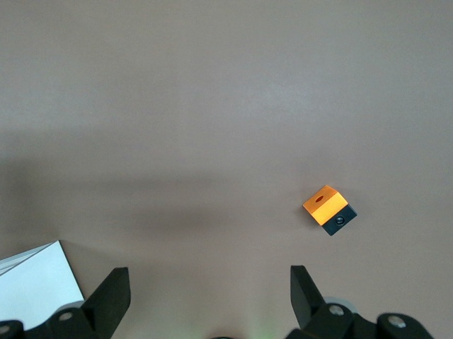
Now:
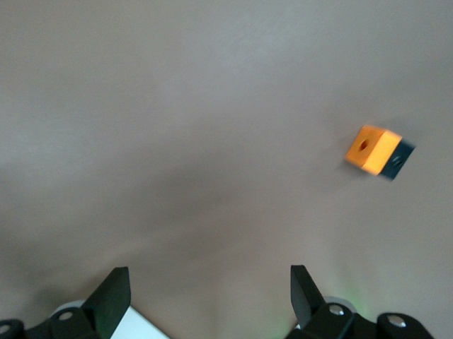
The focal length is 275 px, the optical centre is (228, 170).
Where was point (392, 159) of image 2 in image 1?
[336, 218]
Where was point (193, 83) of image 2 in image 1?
[206, 96]
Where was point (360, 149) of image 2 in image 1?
[316, 201]
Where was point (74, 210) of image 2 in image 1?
[64, 156]
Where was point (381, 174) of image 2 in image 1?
[324, 226]
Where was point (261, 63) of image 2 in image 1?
[264, 103]
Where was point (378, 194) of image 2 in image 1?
[319, 248]
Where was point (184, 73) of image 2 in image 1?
[202, 86]
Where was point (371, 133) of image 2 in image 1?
[328, 192]
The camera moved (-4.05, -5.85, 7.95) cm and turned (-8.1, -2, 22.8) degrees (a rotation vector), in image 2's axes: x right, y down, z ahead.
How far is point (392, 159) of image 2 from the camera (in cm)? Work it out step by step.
Same point in image 1: (336, 218)
Lens distortion: small
Corrected for the turn = (336, 218) rotated by (8.1, 2, -22.8) degrees = (349, 132)
Shift in x = 349 - 392 = -43 px
Pixels from centre = 349 - 228 = 121 px
Depth = (focal length * move right - pixels from centre * move ahead) / shift = (275 * (-4.05) - 121 * 7.95) / (-43) = (-1113.75 - 961.95) / (-43) = -2075.7 / (-43) = 48.3 cm
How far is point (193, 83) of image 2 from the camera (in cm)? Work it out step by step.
Same point in image 1: (206, 96)
Lens distortion: small
Corrected for the turn = (206, 96) rotated by (8.1, 2, -22.8) degrees = (179, 67)
Shift in y = 67 - 83 = -16 px
Pixels from centre = 67 - 170 = -103 px
Depth = (focal length * move down - pixels from centre * move ahead) / shift = (275 * (-5.85) - (-103) * 7.95) / (-16) = (-1608.75 - (-818.85)) / (-16) = -789.9 / (-16) = 49.4 cm
